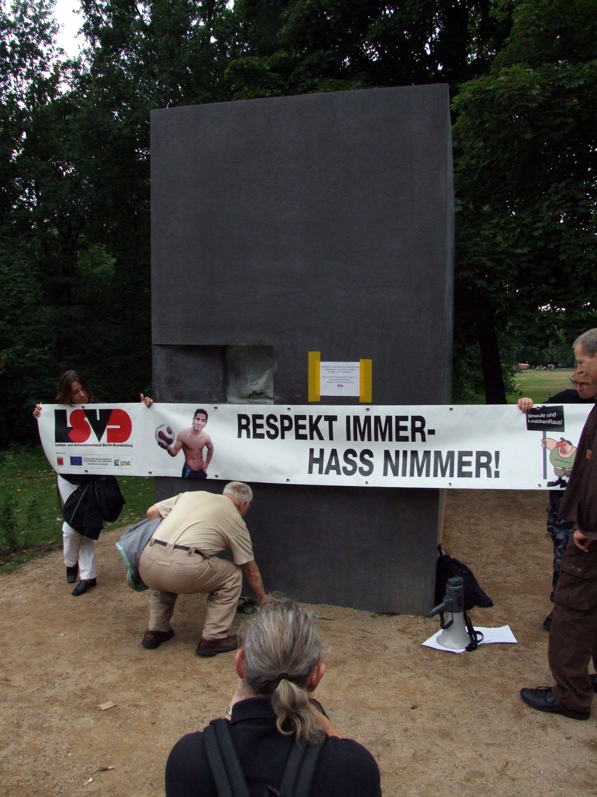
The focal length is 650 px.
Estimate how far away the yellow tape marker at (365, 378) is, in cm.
530.9
